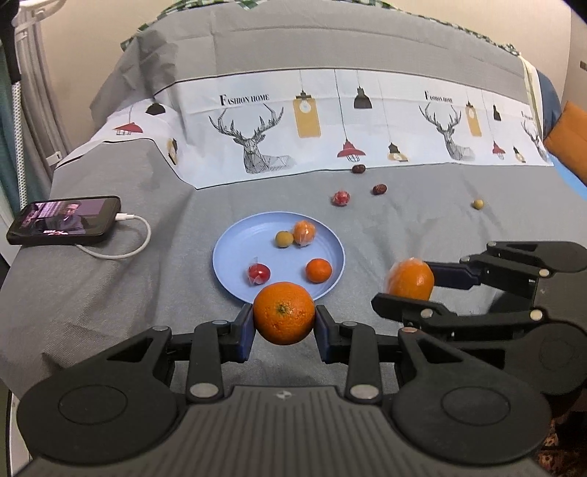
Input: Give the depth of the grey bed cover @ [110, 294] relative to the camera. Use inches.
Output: 8.9 in
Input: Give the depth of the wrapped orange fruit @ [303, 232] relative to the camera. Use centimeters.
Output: 43.1 cm
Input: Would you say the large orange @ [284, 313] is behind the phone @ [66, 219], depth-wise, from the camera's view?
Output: no
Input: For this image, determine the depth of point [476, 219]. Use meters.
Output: 0.501 m
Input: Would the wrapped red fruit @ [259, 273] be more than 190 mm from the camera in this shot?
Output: yes
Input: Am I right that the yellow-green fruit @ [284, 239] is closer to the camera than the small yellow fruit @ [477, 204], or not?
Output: yes
